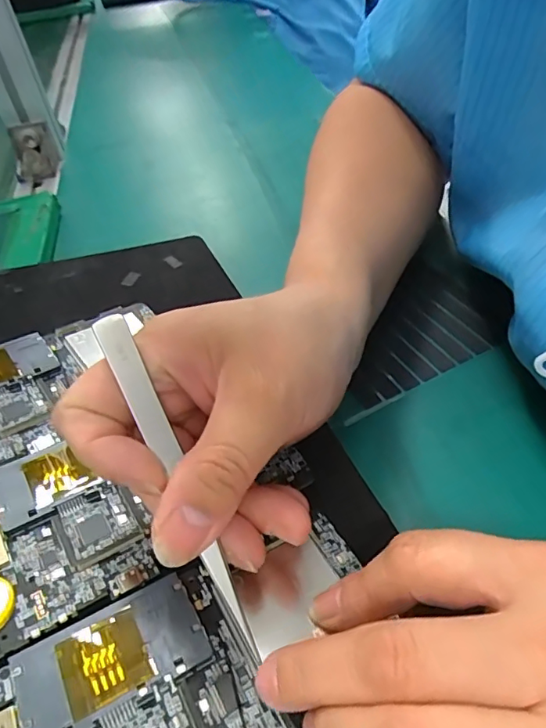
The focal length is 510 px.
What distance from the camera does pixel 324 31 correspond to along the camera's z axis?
40.54 inches

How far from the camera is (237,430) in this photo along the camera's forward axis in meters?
0.161

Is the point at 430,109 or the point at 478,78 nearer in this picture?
the point at 478,78

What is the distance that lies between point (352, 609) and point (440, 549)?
3.8 centimetres

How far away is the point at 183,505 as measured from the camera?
0.152m

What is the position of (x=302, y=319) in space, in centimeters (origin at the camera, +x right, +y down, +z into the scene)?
(1.1, -1.6, 18.8)

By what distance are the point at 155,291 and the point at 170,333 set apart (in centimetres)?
16.3

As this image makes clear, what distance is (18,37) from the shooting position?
501mm

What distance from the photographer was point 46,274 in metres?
0.322

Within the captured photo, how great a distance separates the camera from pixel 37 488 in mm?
205

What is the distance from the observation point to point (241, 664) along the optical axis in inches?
6.53

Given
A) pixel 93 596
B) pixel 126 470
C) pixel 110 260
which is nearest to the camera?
pixel 126 470

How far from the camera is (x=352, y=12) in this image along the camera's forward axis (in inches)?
41.23

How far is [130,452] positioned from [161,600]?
56 millimetres

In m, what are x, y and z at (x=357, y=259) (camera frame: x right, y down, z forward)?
(0.037, -0.046, 0.223)

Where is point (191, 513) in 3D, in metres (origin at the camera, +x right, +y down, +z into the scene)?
(-0.024, 0.045, 0.152)

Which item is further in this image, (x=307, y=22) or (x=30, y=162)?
(x=307, y=22)

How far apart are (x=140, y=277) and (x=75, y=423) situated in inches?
7.34

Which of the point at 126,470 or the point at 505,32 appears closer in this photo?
the point at 126,470

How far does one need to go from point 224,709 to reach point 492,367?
0.203 meters

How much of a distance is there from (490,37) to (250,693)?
0.921ft

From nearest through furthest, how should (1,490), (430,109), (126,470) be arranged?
(126,470) < (1,490) < (430,109)

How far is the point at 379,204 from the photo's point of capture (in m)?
0.261
